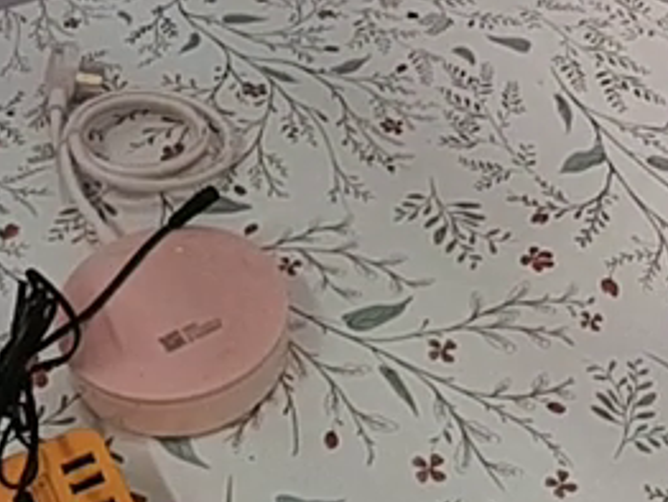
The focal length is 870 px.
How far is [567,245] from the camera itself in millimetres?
438

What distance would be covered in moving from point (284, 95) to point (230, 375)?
239mm

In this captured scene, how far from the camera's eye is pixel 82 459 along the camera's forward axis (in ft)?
1.014

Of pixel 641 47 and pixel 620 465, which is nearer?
pixel 620 465

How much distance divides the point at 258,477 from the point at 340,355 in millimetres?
72

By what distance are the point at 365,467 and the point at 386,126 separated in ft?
0.749

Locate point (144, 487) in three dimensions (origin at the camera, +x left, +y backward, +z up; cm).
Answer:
(7.6, -33.5, -9.5)

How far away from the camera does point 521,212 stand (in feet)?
1.494

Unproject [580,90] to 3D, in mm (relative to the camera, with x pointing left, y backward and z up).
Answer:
(-159, -542, 103)

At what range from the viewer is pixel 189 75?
21.40 inches

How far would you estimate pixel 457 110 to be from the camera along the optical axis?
520mm

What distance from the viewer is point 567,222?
0.450m

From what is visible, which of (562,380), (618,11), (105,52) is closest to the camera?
(562,380)

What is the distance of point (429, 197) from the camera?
462 mm

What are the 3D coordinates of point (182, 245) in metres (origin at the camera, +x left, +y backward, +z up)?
(0.069, -0.390, 0.002)

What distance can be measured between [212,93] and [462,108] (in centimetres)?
15.4

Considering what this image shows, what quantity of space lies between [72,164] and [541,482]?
0.299m

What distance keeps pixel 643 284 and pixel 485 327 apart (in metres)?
0.090

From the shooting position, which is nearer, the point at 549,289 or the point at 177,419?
the point at 177,419

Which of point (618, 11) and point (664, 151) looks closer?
point (664, 151)

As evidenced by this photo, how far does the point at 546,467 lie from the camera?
1.132 ft

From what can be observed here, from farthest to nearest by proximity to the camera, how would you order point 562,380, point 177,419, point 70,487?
point 562,380, point 177,419, point 70,487

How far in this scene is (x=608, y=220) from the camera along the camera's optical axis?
0.453 m
